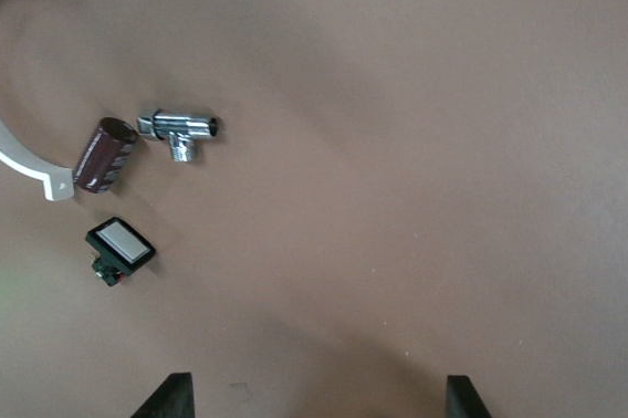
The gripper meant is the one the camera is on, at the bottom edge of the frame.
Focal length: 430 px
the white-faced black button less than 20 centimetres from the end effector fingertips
nope
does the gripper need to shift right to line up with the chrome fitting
nope
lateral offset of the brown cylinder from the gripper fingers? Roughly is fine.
left: 18 centimetres
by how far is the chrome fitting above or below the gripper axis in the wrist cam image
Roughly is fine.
up: 13 centimetres
